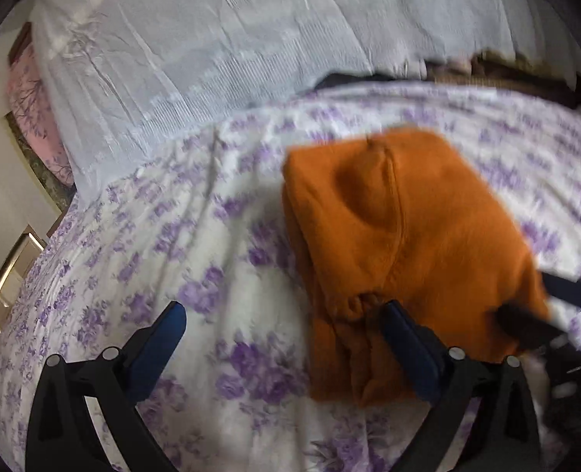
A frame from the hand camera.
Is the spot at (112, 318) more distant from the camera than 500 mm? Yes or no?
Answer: no
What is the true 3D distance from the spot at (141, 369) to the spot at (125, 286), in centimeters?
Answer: 20.5 cm
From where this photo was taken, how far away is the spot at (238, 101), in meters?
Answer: 0.554 m
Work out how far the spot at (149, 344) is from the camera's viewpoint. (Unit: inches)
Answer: 2.8 in
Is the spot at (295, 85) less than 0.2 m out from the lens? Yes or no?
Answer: no
